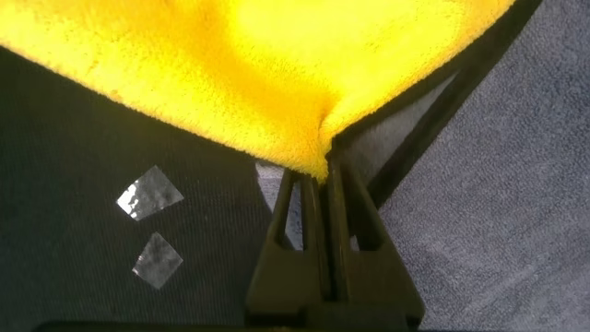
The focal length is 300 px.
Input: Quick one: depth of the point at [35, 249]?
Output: Approximately 14.9cm.
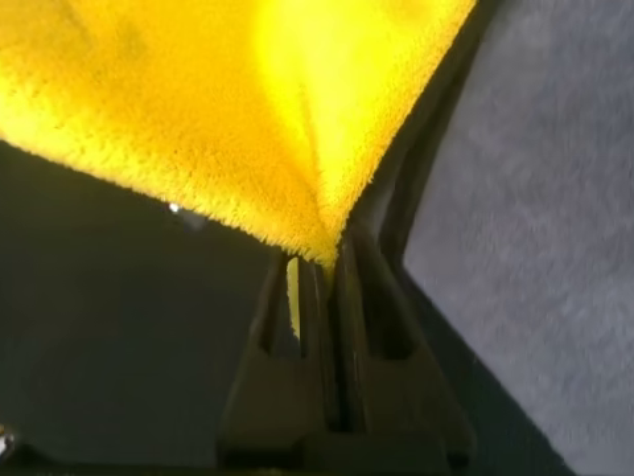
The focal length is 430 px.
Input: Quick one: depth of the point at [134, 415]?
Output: Approximately 22.3cm.
